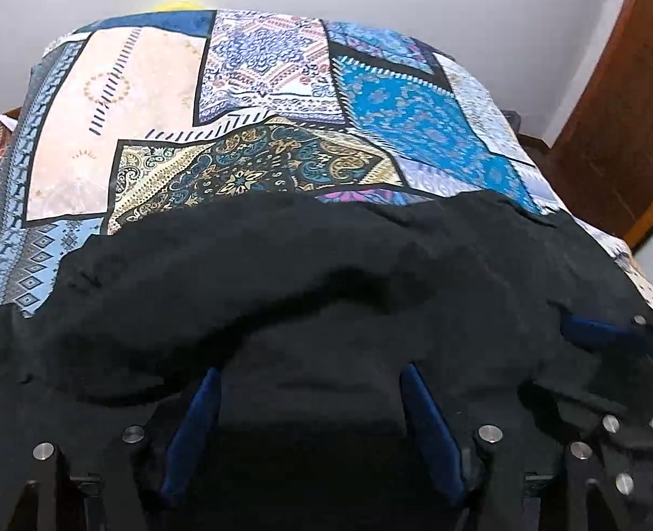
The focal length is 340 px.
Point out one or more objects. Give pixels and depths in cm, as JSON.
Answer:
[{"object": "patchwork bedspread", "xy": [257, 96], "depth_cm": 34.1}]

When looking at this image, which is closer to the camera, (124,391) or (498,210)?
(124,391)

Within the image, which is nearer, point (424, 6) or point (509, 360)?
point (509, 360)

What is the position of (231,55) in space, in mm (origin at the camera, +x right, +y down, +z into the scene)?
(-123, -283, 371)

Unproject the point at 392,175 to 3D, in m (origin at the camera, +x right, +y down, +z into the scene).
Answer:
(0.048, -0.066, 0.235)

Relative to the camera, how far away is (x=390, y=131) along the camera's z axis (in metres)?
0.364

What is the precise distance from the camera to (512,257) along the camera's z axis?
0.498ft

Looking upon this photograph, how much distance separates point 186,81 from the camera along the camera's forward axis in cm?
32.7

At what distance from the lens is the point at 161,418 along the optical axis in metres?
0.073

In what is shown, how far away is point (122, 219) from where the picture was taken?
0.762ft

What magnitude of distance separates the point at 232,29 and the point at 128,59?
0.600 feet

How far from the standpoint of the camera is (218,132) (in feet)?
0.964

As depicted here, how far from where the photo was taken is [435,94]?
45.2 cm

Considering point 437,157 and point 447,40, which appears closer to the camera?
point 437,157

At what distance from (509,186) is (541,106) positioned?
178.4cm

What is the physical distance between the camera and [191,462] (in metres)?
0.071

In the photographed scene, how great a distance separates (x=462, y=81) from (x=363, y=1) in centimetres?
80.5

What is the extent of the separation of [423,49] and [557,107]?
1.749m
